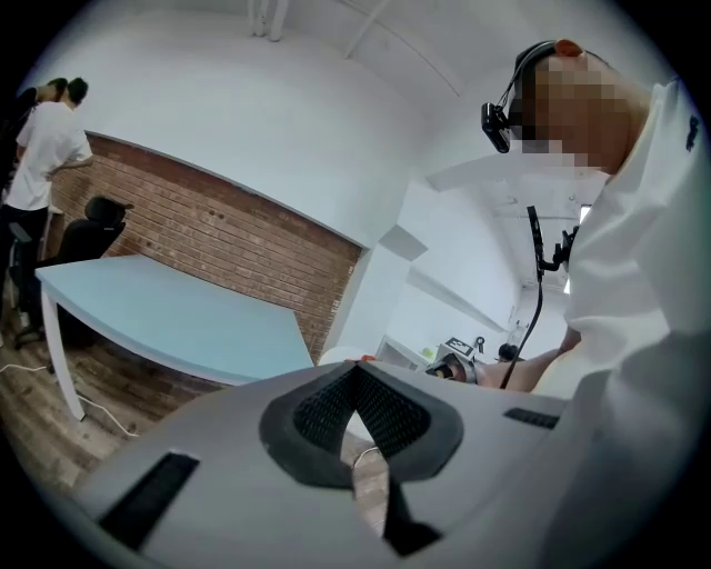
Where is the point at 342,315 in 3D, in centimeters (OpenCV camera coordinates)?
(-9.9, 25.9, 130.9)

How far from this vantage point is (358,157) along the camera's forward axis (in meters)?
1.09

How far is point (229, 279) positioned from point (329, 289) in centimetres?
74.0

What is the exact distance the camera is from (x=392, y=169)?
1.22m

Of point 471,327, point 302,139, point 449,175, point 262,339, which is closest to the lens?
point 262,339

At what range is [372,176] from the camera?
3.826 feet

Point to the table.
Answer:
(168,317)

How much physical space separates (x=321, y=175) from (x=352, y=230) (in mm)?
444

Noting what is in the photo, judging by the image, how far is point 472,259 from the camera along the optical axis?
6.678ft

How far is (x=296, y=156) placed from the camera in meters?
0.91

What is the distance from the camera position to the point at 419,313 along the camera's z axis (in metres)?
1.77

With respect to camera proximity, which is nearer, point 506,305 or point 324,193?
point 324,193

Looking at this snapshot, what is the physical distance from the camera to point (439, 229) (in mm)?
1659

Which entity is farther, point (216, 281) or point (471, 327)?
point (471, 327)

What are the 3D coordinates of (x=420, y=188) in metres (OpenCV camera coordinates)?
(0.515, -0.745, 1.173)

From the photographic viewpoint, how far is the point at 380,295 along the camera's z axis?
133.9 cm

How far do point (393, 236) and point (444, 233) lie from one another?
2.980 ft

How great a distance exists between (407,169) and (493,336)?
3.81 meters
